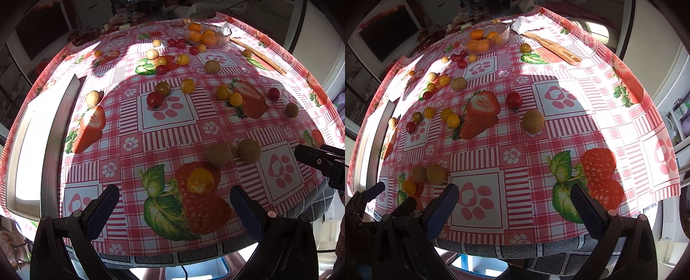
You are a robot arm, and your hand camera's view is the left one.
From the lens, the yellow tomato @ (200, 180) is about 11.0cm away.
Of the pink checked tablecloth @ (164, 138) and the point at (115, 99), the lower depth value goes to the pink checked tablecloth @ (164, 138).
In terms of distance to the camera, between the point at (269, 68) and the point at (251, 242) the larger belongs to the point at (269, 68).
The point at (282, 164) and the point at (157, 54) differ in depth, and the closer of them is the point at (282, 164).
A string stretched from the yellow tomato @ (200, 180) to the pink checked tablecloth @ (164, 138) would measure 6.7cm.
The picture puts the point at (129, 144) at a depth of 15.2cm.
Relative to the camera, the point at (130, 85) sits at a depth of 20.1cm.
